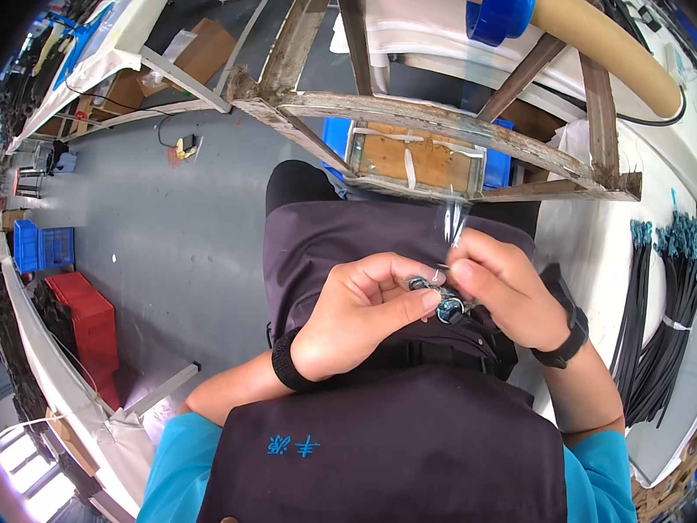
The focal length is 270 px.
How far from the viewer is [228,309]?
117.2 cm

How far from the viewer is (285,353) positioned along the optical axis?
0.206m

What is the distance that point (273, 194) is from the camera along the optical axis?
547 millimetres

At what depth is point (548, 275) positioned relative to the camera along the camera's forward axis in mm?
210

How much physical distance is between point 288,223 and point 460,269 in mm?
333

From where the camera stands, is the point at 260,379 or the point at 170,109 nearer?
the point at 260,379

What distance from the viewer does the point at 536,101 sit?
1.301 feet

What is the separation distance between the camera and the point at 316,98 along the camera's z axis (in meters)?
0.184

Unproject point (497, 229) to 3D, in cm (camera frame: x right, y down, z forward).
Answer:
(27.0, -6.0, 43.4)

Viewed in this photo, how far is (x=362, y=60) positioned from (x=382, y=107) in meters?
0.371

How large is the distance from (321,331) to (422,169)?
0.533 metres

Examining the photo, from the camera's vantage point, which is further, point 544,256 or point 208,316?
point 208,316

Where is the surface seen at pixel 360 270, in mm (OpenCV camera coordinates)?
(9, 7, 200)

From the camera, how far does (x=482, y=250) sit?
0.183 metres

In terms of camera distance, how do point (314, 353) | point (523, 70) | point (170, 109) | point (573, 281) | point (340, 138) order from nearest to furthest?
point (314, 353) → point (523, 70) → point (573, 281) → point (340, 138) → point (170, 109)

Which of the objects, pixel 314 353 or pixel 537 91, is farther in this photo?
pixel 537 91

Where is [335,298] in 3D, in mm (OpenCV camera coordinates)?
(-9, 27, 195)

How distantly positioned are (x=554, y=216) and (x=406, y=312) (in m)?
0.573

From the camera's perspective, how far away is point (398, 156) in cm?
62.4

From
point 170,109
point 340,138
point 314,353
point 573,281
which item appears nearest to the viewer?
point 314,353

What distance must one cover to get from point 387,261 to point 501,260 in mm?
87

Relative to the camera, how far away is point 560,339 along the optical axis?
157 mm

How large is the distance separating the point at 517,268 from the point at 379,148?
0.537 m
